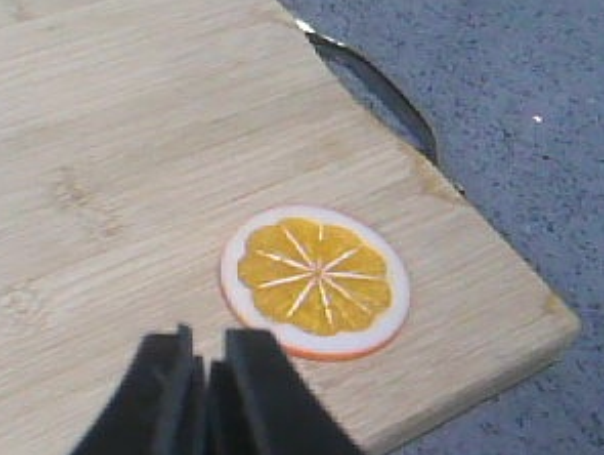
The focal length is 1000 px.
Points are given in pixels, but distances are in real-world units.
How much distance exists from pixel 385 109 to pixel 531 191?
0.06 meters

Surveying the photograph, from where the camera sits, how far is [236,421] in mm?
105

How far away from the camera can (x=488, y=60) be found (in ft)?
1.40

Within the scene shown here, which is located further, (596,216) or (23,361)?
(596,216)

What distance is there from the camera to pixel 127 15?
0.39 m

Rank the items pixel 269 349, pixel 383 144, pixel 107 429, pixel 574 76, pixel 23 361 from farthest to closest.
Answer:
pixel 574 76 > pixel 383 144 > pixel 23 361 > pixel 269 349 > pixel 107 429

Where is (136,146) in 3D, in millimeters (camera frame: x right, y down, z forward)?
(-57, -28, 342)

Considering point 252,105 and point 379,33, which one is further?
point 379,33

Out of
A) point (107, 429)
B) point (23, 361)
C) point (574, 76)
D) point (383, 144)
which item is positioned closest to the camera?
point (107, 429)

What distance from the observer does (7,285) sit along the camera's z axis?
29.7cm

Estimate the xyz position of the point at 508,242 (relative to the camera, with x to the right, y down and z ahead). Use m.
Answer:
(0.067, 0.005, 0.339)

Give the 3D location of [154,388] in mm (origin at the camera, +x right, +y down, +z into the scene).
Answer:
(-16, 17, 107)

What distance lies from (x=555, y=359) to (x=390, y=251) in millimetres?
60

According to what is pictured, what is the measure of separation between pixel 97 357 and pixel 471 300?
0.385 feet

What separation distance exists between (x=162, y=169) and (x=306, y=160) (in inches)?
1.99

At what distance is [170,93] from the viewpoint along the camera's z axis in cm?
36.2

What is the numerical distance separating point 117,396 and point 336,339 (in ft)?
0.65

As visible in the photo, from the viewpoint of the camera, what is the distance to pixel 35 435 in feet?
0.88

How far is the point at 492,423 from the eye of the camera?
0.31 m

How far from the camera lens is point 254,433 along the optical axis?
9.6 centimetres

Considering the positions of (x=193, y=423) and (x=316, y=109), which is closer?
(x=193, y=423)

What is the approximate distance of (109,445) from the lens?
0.09 m
